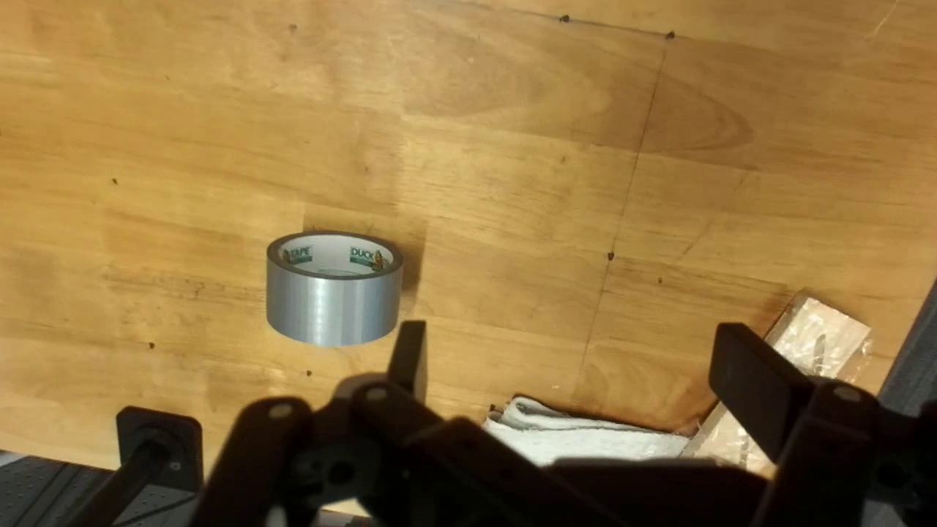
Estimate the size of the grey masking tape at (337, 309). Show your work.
True size ≈ 8.6 cm
Edge pixels: (266, 288), (400, 288)
Size in pixels = 400 - 266 = 134 px
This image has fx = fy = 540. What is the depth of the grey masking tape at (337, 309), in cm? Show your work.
Distance from the camera = focal length · true size / size in pixels = 540 · 8.6 / 134 = 34.7 cm
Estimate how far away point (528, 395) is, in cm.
45.2
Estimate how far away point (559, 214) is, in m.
0.395
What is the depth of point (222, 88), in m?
0.382
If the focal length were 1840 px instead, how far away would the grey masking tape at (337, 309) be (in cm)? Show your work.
Distance from the camera = focal length · true size / size in pixels = 1840 · 8.6 / 134 = 118.1 cm
